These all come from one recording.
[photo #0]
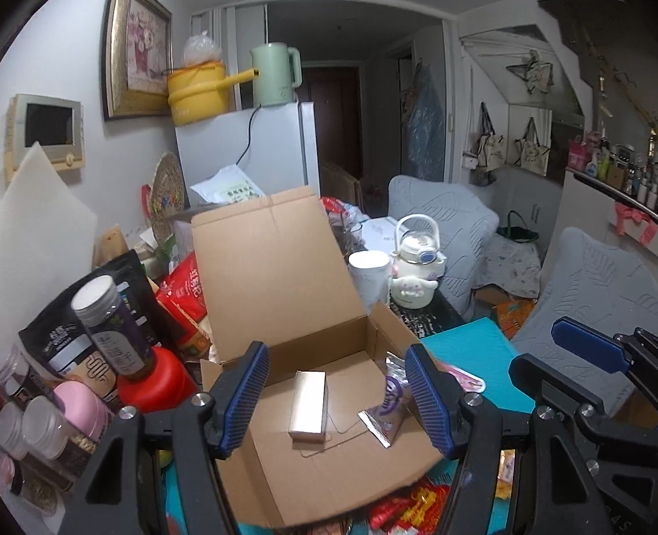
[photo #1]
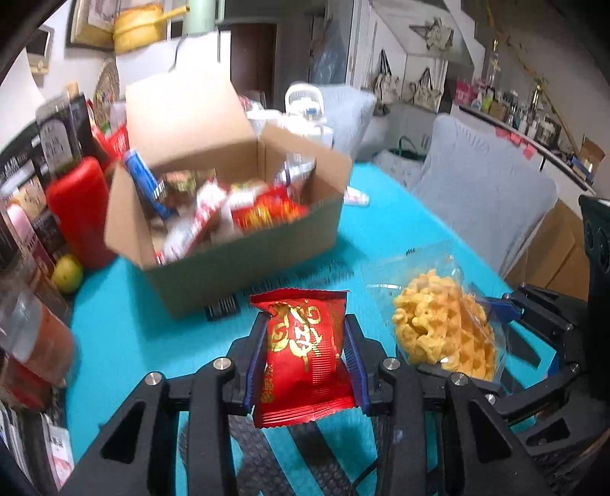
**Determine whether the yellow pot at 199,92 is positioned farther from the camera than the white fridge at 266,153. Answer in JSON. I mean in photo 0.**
{"value": false}

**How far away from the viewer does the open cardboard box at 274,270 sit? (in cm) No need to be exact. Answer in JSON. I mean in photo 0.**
{"value_cm": 40}

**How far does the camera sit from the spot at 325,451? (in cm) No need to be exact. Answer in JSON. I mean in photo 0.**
{"value_cm": 30}

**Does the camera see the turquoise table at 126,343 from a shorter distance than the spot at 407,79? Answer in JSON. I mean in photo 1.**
{"value": true}

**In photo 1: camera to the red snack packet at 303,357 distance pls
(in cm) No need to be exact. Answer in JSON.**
{"value_cm": 9}

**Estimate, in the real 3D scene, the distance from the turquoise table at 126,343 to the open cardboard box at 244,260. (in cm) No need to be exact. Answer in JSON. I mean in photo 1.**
{"value_cm": 17}

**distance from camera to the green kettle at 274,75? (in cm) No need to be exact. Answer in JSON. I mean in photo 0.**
{"value_cm": 72}

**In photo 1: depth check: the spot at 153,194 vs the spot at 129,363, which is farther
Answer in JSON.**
{"value": "spot at 153,194"}

